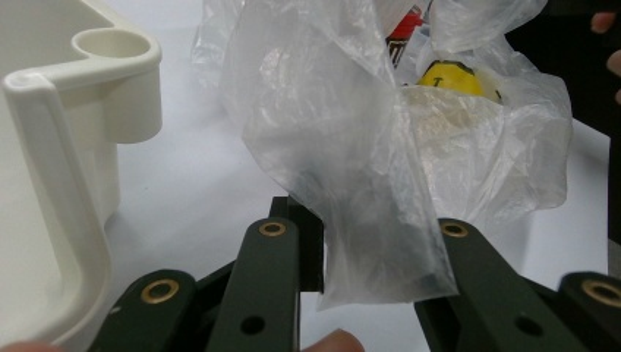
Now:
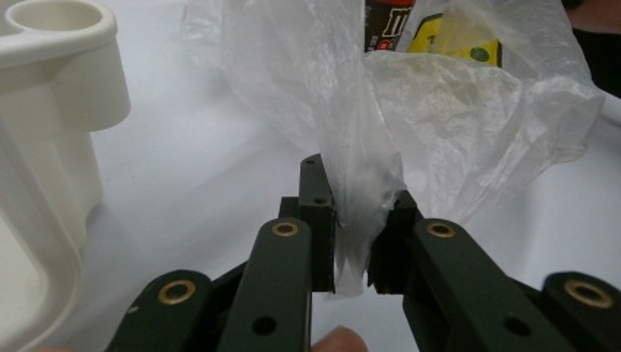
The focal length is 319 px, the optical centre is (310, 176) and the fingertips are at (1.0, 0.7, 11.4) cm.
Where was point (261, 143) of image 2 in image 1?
[264, 160]
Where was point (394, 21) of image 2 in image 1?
[392, 52]
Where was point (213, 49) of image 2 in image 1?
[219, 74]
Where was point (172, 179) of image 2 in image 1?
[182, 191]
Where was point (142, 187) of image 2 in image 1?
[155, 197]
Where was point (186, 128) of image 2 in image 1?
[194, 144]
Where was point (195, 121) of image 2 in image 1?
[202, 137]
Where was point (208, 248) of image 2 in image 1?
[217, 257]
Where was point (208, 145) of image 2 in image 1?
[215, 161]
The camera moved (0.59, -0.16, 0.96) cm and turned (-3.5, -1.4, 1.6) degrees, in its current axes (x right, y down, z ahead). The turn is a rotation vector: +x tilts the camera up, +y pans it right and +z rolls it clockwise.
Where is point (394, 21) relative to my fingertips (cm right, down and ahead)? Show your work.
Match in image 1: (392, 52)
Lens distortion: small
Without the rotation = (392, 52) rotated by (3.5, 1.4, -1.6) degrees = (399, 26)
Shift in x = 399 - 394 = 5 px, too small to triangulate
Estimated depth ≈ 20.9 cm
Right of the camera = (x - centre x) · depth / focal length = (394 - 310) · 20.9 / 319 = 5.5 cm
Down from the camera = (y - centre y) · depth / focal length = (21 - 176) · 20.9 / 319 = -10.2 cm
Offset = (right, down, depth) - fingertips = (5.5, -10.2, 20.9) - (1.0, 0.7, 11.4) = (4.5, -10.9, 9.5) cm
If I closed now, would that point be between the fingertips? no
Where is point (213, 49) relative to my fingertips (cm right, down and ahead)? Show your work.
Match in image 1: (219, 74)
Lens distortion: small, but the point shifts too little to triangulate reliably
Estimated depth ≈ 20.4 cm
Right of the camera = (x - centre x) · depth / focal length = (213 - 310) · 20.4 / 319 = -6.2 cm
Down from the camera = (y - centre y) · depth / focal length = (49 - 176) · 20.4 / 319 = -8.1 cm
Offset = (right, down, depth) - fingertips = (-6.2, -8.1, 20.4) - (1.0, 0.7, 11.4) = (-7.2, -8.8, 9.0) cm
If I closed now, would that point be between the fingertips? no
